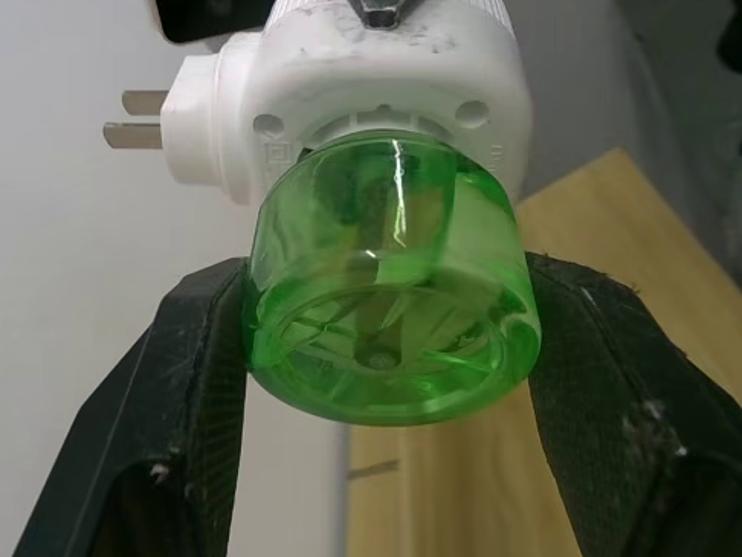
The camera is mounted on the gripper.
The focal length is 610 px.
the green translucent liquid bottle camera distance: 8.1 cm.
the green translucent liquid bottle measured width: 3.8 cm.
